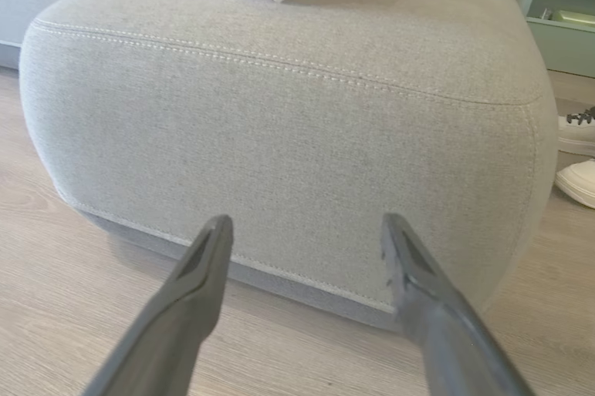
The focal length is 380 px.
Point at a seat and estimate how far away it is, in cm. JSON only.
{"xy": [289, 108], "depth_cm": 31.0}
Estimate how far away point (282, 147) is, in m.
0.324
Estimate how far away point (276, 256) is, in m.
0.396
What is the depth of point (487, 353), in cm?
6.5
